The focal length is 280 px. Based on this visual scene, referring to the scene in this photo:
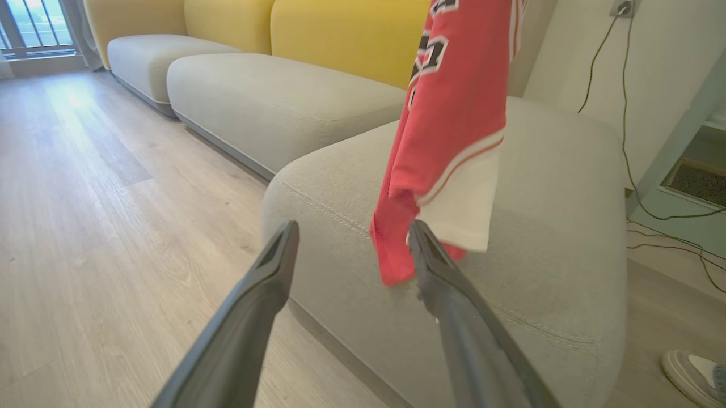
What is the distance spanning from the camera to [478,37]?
0.18 m

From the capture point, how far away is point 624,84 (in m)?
1.07

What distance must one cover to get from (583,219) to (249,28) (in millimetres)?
1981

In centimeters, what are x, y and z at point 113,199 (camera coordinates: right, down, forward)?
(-85.5, 1.5, 93.3)

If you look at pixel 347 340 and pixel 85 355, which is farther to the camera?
pixel 85 355

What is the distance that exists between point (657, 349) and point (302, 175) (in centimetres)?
94.0

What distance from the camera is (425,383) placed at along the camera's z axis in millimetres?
365

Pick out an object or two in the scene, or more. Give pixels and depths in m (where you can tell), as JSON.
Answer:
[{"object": "shoe", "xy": [692, 368]}, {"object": "seat", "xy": [544, 186], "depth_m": 0.459}]

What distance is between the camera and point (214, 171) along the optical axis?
1.13 meters

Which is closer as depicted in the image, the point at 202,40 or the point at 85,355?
the point at 85,355

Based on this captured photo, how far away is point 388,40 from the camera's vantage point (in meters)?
1.14

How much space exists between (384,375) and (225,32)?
7.483ft

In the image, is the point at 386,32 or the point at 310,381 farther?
the point at 386,32

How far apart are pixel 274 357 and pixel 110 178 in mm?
1006

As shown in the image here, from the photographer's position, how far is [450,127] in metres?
0.21

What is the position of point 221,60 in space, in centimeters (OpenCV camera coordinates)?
(-63.2, -61.5, 124.7)

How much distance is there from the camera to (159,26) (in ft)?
6.98

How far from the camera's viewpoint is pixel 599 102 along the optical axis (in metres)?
1.15
